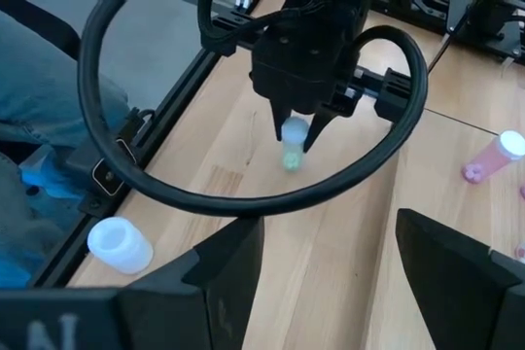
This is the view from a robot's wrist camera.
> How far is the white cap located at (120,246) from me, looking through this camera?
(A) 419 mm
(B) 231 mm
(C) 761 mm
B
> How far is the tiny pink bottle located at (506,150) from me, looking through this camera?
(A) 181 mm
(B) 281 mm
B
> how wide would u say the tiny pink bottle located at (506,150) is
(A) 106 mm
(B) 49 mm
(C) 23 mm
C
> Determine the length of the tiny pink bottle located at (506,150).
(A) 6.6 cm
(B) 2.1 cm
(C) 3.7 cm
A
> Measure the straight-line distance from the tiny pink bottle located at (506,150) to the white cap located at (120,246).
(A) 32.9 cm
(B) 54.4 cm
A
